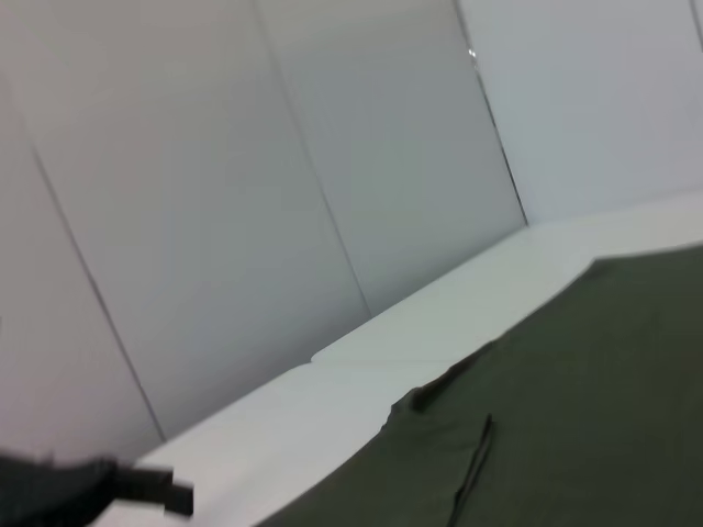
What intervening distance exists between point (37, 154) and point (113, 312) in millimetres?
241

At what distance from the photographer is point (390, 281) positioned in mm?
1209

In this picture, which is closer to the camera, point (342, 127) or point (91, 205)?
point (91, 205)

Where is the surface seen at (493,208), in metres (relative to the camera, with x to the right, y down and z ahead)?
(0.270, -0.114, 1.326)

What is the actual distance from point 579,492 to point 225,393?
717mm

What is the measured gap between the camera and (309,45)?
3.764ft

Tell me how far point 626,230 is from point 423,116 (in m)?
0.437

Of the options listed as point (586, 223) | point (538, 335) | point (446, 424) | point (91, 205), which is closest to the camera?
point (446, 424)

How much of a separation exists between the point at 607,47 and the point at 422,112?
0.334 meters

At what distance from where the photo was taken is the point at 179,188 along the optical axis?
1.024m

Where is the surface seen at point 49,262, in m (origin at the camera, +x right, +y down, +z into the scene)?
(-0.424, -0.003, 0.925)

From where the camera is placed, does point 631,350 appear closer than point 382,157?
Yes

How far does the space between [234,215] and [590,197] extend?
2.113 ft

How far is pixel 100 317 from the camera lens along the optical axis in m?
0.950

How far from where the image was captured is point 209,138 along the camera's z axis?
1052 mm

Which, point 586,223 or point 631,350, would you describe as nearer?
point 631,350

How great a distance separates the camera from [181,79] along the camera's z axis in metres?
1.035

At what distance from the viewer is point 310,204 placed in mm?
1136

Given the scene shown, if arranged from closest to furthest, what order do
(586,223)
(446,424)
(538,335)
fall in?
(446,424), (538,335), (586,223)

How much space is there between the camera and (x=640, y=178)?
1133 millimetres

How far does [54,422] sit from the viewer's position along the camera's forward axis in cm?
90.7

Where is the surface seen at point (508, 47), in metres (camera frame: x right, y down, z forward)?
(0.277, -0.402, 1.238)

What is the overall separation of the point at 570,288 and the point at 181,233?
0.574 m
